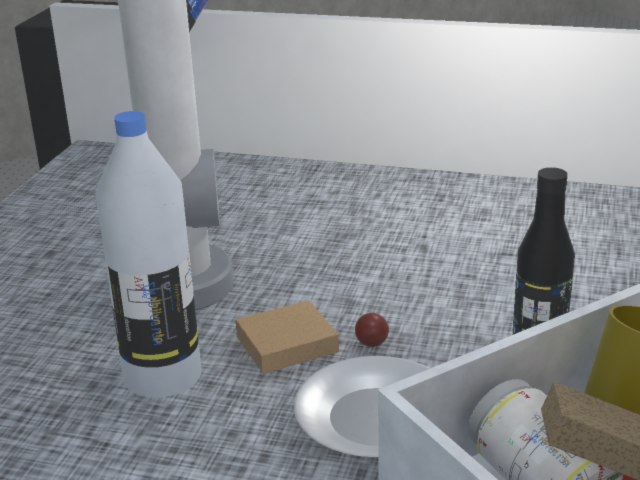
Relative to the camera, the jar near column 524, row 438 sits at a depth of 90.7 cm.
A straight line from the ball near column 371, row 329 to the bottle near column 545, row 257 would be 22.0 cm long.
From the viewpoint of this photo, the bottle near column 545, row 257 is 107.8 cm away.
